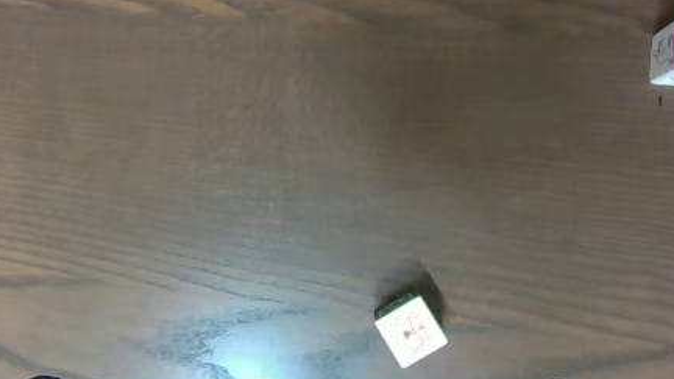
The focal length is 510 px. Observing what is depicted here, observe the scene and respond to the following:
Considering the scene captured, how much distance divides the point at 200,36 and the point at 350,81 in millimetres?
103

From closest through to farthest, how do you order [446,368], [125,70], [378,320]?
[378,320] < [446,368] < [125,70]

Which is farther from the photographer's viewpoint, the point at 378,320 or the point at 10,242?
the point at 10,242

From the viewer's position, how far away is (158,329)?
31.8 centimetres

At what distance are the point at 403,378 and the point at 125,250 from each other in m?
0.197

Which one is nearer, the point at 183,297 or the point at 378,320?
the point at 378,320

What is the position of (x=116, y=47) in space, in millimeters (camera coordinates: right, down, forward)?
(-148, -95, 334)

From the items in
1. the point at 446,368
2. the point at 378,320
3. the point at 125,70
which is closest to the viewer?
the point at 378,320

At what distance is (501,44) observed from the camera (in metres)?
0.325

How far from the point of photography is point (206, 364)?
31.5cm

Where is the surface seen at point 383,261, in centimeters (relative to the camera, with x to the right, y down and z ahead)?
(2.8, 4.5, 31.7)

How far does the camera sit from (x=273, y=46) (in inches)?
13.00

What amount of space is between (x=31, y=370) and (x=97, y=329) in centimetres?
5.6

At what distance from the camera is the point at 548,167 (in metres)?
0.317

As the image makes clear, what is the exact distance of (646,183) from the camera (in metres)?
0.314

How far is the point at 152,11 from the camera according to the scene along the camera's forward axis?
1.101 ft

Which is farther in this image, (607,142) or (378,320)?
(607,142)

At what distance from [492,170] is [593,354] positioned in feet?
0.410

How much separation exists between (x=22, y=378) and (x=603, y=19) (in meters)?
0.437

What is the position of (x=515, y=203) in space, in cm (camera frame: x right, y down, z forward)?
(10.7, 0.9, 31.7)

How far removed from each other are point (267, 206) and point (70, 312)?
152 millimetres

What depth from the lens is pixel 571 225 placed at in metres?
0.314

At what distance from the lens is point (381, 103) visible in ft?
1.065
